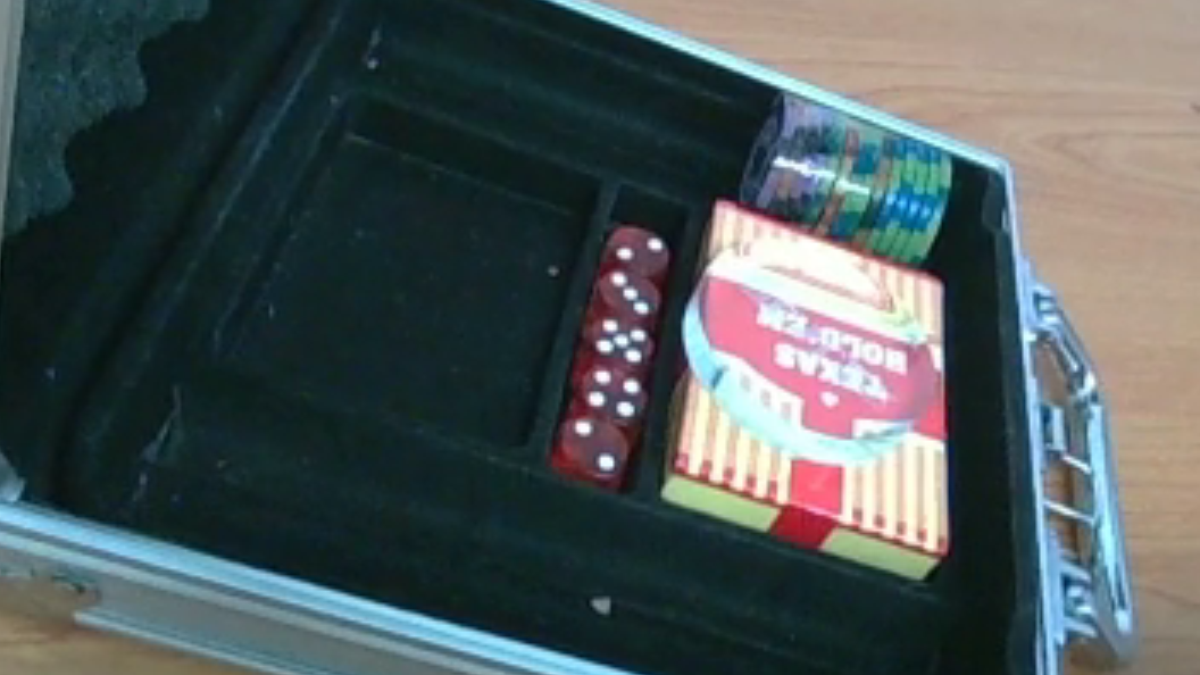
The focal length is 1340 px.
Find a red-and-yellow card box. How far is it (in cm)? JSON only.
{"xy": [809, 438], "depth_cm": 30.0}
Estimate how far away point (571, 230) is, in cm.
35.6
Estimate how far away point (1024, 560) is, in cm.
29.3
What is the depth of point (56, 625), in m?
0.246
